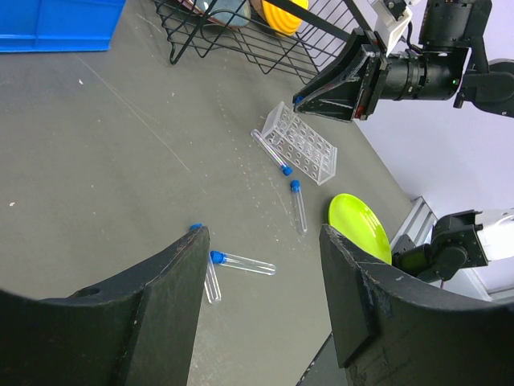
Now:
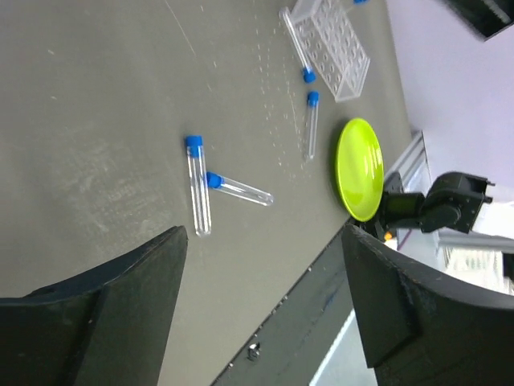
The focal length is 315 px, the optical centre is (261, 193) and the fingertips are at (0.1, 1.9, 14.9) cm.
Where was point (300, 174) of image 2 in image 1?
[299, 246]
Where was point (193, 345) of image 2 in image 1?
out of view
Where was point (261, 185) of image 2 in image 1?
[262, 258]
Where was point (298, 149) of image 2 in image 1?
[292, 226]
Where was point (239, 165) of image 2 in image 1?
[239, 244]
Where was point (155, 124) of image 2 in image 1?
[165, 221]
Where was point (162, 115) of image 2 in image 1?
[170, 215]
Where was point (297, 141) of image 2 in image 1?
[289, 220]
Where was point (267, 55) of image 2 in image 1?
[248, 162]
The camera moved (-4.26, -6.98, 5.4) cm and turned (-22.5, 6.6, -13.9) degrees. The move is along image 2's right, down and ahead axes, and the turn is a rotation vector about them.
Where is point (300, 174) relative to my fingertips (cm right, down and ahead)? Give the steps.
Same point in image 1: (299, 246)
Lens distortion: small
With the camera's turn undone = (299, 246) rotated by (22.5, -6.6, 13.9) degrees = (264, 125)
Shift in y = 125 − 174 = -49 px
Pixels from centre = 125 − 193 = -68 px
Depth = (focal length × move down − pixels from centre × move ahead) ÷ shift = (315 × (-6.98) − (-68) × 5.4) ÷ (-49) = (-2198.7 − (-367.2)) ÷ (-49) = -1831.5 ÷ (-49) = 37.4 cm
Right of the camera = (x − centre x) × depth ÷ focal length = (300 − 261) × 37.4 ÷ 315 = 4.6 cm
Down from the camera = (y − centre y) × depth ÷ focal length = (174 − 193) × 37.4 ÷ 315 = -2.3 cm
From the fingertips = (right, down, depth) − fingertips = (4.6, -2.3, 37.4) − (0.1, 1.9, 14.9) = (4.5, -4.2, 22.5) cm
Would the fingertips close on that exact spot? no
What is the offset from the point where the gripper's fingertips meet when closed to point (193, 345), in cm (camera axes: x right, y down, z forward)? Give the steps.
Same point in image 1: out of view, so can't triangulate
Depth ≈ 26.0 cm
Right of the camera = (x − centre x) × depth ÷ focal length = (193 − 261) × 26.0 ÷ 315 = -5.6 cm
Down from the camera = (y − centre y) × depth ÷ focal length = (345 − 193) × 26.0 ÷ 315 = 12.5 cm
From the fingertips = (right, down, depth) − fingertips = (-5.6, 12.5, 26.0) − (0.1, 1.9, 14.9) = (-5.7, 10.6, 11.1) cm
Would the fingertips close on that exact spot? no
